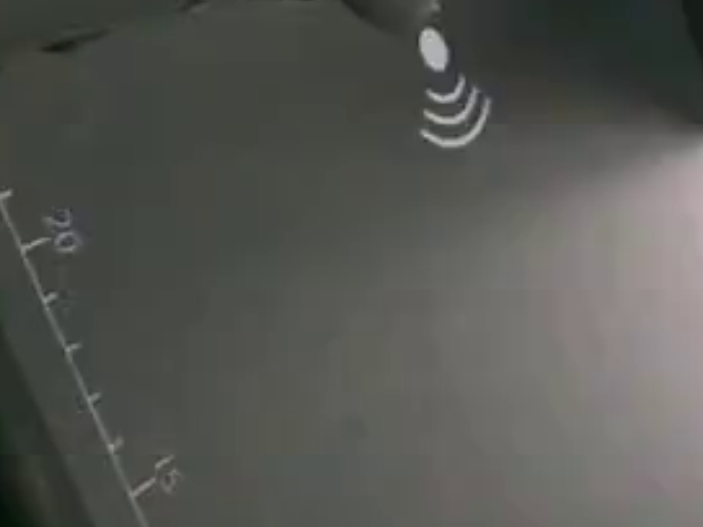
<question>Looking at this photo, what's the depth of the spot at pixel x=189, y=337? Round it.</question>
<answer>25 cm.</answer>
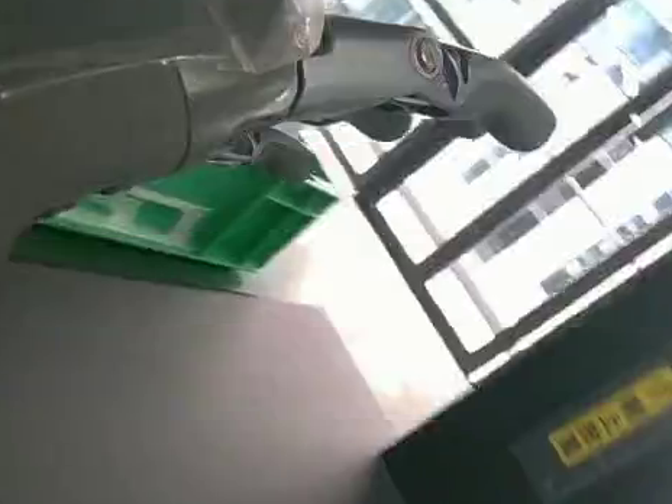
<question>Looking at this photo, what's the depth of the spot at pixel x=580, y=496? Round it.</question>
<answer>39 cm.</answer>
